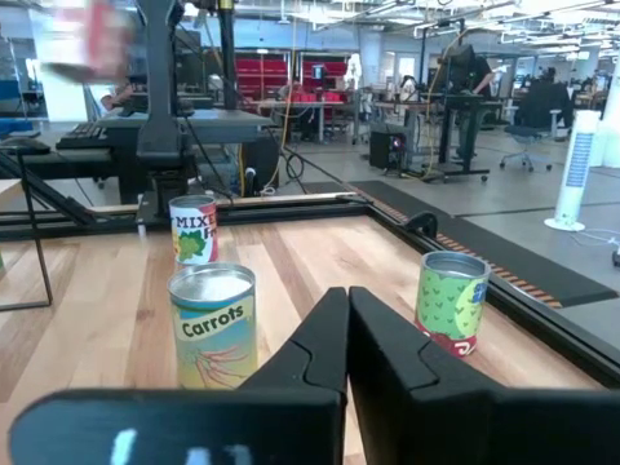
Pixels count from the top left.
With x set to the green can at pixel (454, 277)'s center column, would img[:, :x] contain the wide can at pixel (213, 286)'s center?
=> yes
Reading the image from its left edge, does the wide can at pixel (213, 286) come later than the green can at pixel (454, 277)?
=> no
